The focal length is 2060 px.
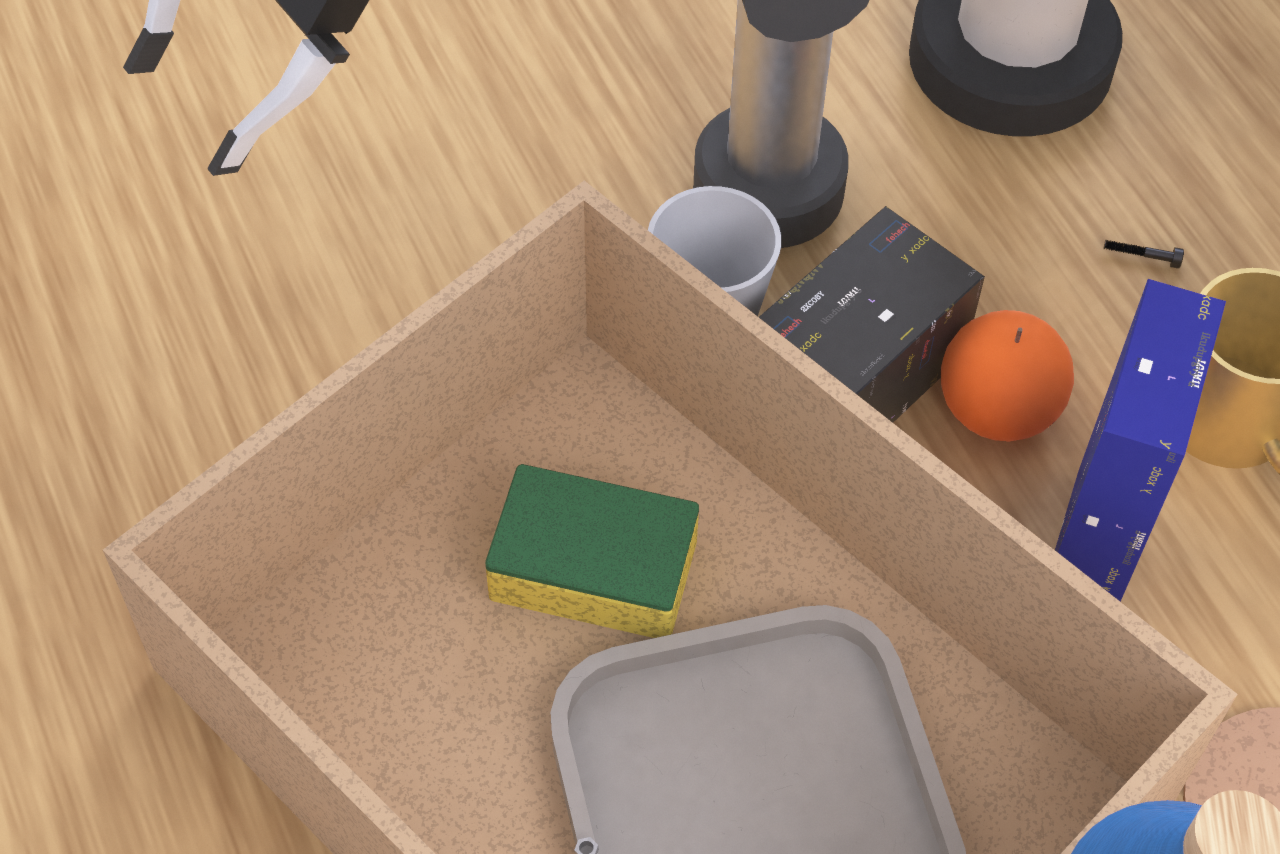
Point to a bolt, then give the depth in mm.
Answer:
(1148, 252), 1155 mm

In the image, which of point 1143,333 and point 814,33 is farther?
point 814,33

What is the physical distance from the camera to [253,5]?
49.63 inches

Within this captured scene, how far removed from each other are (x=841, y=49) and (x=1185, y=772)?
51.1 cm

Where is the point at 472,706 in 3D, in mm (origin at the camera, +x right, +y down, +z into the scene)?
(-82, 136, 1006)

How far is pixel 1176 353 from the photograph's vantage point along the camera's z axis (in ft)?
3.019

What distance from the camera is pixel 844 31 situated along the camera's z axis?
1.254m

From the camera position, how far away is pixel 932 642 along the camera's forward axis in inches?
40.45

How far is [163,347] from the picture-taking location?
1123mm

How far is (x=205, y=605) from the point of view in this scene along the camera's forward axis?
99.9 centimetres

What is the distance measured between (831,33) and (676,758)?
0.378 meters

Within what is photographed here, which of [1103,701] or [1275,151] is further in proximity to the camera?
[1275,151]

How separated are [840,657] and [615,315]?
21.5 centimetres

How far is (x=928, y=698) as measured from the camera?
1.011m

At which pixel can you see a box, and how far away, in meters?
[1140,434], 0.897 meters

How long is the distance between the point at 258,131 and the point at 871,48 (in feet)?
1.357

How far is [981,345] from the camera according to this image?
1.056 metres

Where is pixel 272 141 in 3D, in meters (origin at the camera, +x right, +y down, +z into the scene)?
(-0.214, -0.166, 1.202)

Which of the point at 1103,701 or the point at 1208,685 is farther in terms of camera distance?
the point at 1103,701
